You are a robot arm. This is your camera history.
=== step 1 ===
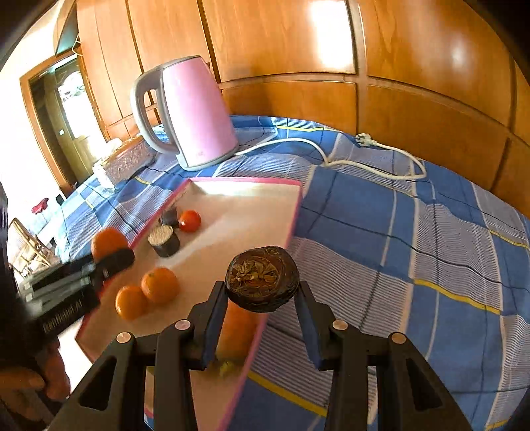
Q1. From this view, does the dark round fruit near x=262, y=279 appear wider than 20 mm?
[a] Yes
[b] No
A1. [a] Yes

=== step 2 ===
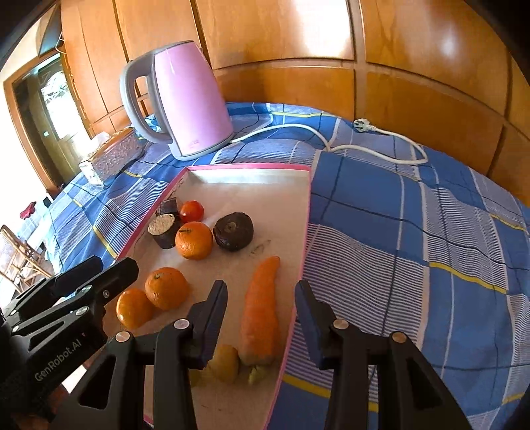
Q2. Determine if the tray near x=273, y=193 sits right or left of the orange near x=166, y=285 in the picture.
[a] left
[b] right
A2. [b] right

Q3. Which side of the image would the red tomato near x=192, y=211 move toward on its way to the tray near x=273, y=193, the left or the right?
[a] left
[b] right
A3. [b] right

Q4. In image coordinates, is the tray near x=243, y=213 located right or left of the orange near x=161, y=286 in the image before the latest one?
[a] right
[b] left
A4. [a] right

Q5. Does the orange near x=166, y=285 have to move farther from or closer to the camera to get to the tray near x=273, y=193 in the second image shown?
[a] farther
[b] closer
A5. [a] farther

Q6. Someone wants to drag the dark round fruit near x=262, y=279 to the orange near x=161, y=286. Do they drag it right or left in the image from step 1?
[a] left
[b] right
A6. [a] left

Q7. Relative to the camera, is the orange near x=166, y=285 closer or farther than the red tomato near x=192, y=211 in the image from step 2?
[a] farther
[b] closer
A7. [b] closer

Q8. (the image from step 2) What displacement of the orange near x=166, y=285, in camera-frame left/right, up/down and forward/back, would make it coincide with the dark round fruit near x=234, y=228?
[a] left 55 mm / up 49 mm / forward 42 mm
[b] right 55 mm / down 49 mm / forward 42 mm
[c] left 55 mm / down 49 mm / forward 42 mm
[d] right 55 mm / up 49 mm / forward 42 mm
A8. [d] right 55 mm / up 49 mm / forward 42 mm

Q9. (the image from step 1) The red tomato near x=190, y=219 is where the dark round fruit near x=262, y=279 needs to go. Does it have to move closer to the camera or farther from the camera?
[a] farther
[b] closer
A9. [a] farther

